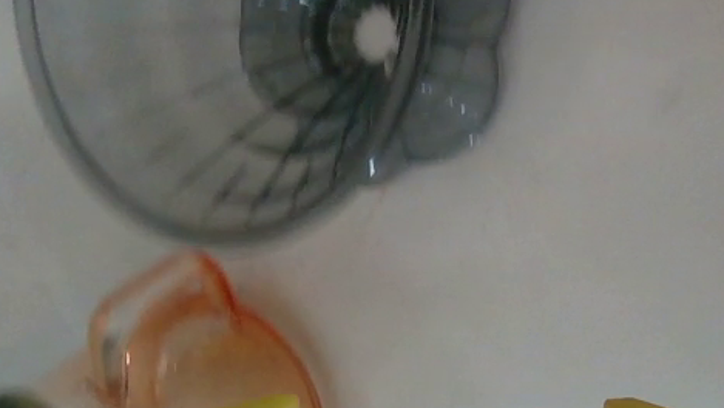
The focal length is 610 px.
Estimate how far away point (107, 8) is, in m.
0.146
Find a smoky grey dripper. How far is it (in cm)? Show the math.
Position in the image: (238, 23)
Opposite edges: (20, 41), (500, 41)
Span in the image = 500 - 20 = 480 px
Physical span ≈ 11.9 cm
Depth = focal length · physical span / span in the image = 610 · 11.9 / 480 = 15.1 cm
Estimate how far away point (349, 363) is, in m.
0.221
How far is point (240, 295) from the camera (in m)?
0.234
